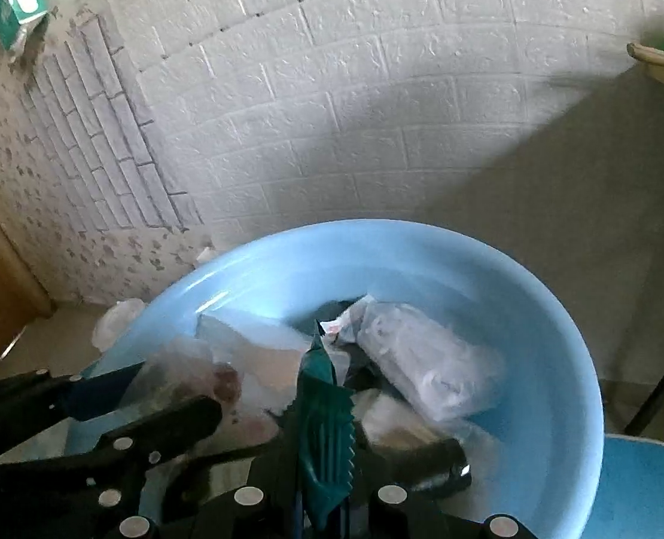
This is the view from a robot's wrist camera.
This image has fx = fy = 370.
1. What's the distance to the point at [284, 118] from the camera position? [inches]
It's about 23.0 in away.
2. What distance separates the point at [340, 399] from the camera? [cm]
9.4 cm or so.
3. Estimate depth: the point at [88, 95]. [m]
The depth is 0.674 m.
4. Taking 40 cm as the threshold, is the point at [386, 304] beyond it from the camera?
No
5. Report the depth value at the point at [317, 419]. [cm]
It's about 8.9 cm away.
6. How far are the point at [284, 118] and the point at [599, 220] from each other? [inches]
I get 21.1 in.
